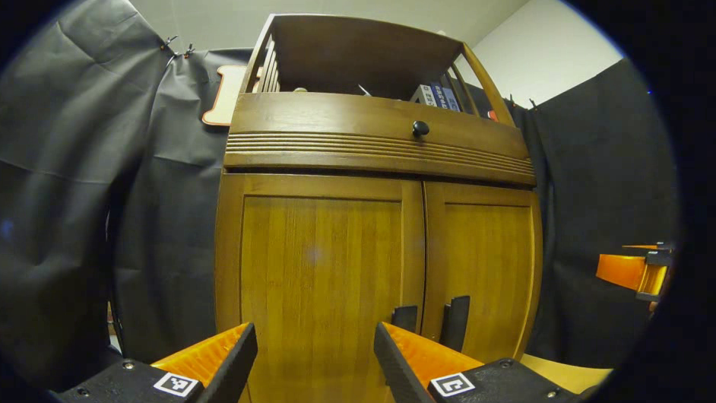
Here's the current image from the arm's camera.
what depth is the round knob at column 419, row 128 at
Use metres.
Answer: 0.323 metres
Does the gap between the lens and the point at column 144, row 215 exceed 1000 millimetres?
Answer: nope
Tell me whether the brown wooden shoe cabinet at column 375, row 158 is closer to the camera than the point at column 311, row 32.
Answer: yep
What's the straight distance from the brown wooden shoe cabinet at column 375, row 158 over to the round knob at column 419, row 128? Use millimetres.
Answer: 88 millimetres
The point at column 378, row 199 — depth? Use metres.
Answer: 0.299 metres
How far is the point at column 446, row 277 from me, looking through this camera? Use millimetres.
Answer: 300 millimetres
